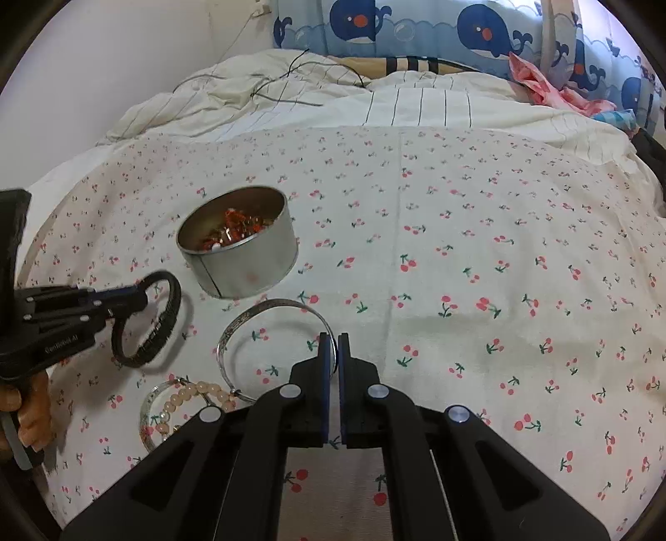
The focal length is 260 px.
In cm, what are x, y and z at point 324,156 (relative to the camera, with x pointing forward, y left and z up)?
(33.3, 1.4, 17.4)

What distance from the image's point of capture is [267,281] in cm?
19.6

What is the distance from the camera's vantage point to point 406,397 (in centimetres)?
7.4

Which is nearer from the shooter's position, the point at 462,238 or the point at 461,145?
the point at 462,238

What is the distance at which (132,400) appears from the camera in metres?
0.136

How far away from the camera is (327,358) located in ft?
0.331

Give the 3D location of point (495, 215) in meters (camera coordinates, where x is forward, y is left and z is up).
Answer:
(0.207, -0.155, 0.062)

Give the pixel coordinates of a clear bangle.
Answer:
(144, 420)

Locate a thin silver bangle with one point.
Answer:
(249,324)

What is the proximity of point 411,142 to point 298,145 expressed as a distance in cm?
17.4

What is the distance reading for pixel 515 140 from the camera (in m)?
0.307

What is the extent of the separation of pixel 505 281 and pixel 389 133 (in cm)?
30.9

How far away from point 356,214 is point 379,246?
0.177 feet

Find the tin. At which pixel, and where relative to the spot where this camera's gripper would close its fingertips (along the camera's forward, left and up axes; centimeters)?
(239, 250), offset (3.8, 6.6, 5.7)

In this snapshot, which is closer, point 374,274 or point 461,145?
point 374,274

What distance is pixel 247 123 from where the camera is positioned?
54.3 centimetres

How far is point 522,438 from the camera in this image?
0.312 feet

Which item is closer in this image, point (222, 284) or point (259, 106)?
point (222, 284)

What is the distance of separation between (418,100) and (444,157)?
0.275 m

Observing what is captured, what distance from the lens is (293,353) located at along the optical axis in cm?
15.4
